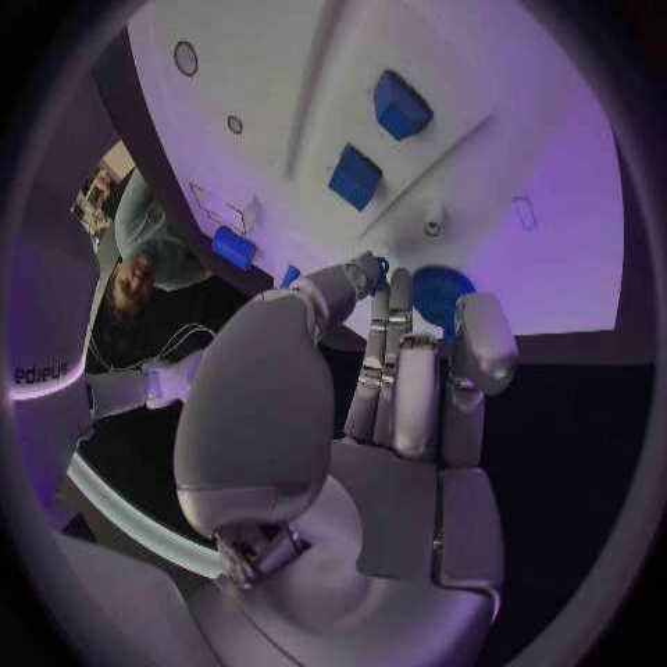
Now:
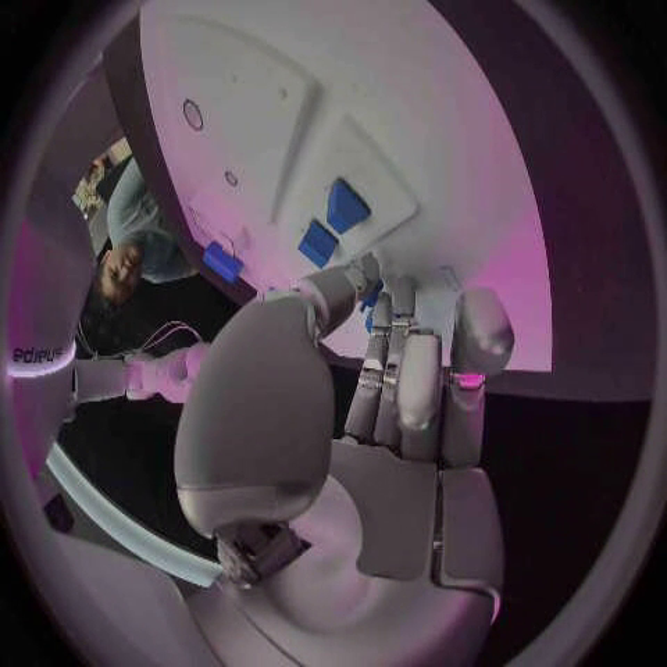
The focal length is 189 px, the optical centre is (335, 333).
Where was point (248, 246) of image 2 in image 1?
[260, 221]
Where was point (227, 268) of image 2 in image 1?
[238, 253]
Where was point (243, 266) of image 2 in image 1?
[256, 248]
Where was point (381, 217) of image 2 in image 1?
[445, 123]
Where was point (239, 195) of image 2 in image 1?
[246, 143]
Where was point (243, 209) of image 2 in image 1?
[252, 164]
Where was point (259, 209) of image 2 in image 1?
[271, 156]
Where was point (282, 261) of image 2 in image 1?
[303, 228]
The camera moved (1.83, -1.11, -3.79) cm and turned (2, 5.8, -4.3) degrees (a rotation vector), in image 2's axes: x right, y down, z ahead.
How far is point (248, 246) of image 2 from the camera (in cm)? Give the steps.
In image 1: (260, 221)
Lens distortion: too large to triangulate
Depth by eye ~ 21.8 cm
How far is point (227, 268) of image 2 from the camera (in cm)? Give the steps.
In image 1: (238, 253)
Lens distortion: too large to triangulate
Depth by eye ~ 25.5 cm
